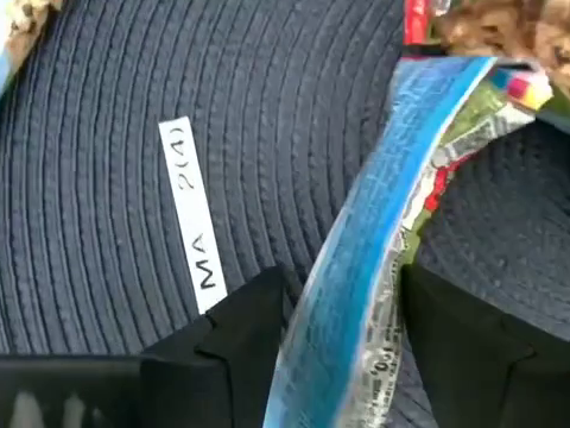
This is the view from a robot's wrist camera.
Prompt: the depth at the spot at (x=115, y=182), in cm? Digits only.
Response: 12.0

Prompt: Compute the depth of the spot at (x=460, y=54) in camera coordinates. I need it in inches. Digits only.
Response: 3.8

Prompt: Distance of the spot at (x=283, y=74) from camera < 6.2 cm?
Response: No.

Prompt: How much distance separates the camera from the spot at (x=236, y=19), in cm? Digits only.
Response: 12.1

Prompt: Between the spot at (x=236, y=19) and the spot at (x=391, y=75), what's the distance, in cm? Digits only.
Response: 5.1

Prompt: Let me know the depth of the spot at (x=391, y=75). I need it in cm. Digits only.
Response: 11.6

